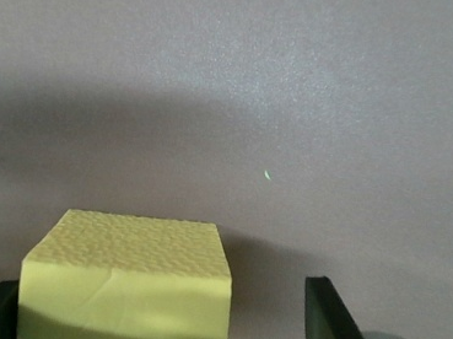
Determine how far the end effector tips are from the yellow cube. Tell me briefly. The yellow cube is 3.7 centimetres away.
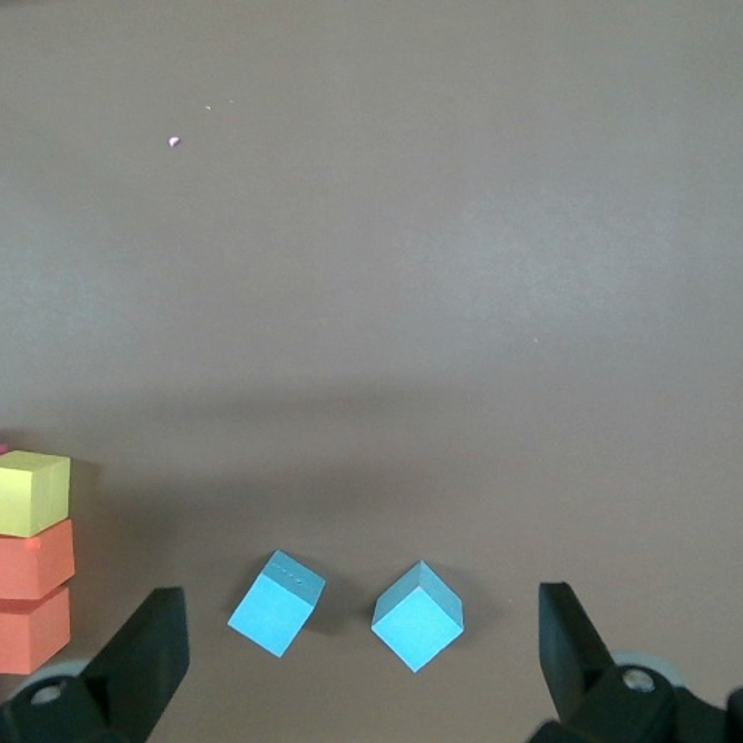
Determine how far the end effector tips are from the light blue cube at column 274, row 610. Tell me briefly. The light blue cube at column 274, row 610 is 42.7 centimetres away.
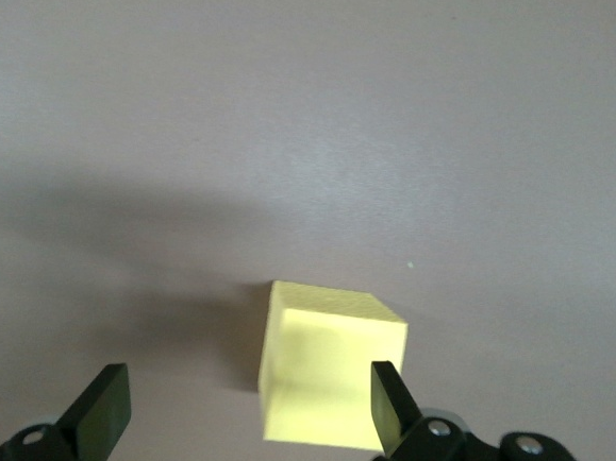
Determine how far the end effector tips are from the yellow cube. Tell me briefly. The yellow cube is 4.3 centimetres away.
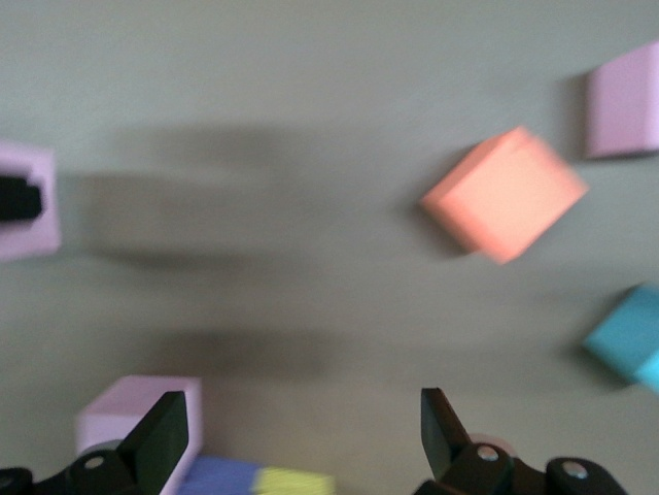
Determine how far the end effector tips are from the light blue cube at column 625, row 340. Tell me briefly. The light blue cube at column 625, row 340 is 25.3 centimetres away.
